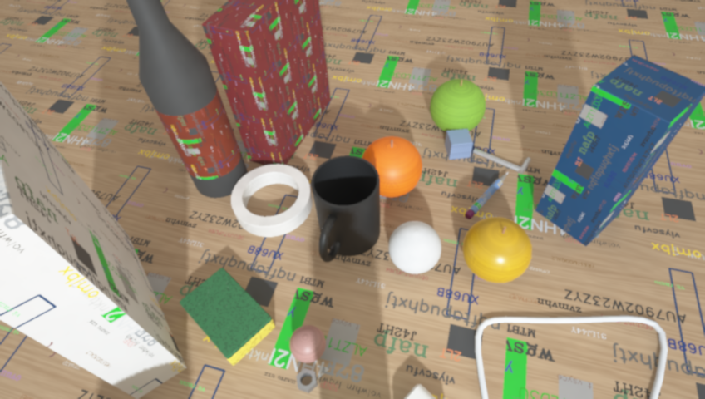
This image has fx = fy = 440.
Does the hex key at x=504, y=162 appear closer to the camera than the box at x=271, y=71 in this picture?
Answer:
No.
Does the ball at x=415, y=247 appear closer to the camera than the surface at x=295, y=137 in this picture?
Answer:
Yes.
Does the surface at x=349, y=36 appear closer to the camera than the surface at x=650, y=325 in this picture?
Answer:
No.
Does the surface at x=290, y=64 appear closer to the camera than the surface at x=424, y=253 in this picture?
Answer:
No.
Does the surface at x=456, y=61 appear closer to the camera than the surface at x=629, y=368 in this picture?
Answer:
No.
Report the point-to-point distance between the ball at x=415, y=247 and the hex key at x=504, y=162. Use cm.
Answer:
About 22.4 cm, straight-line.
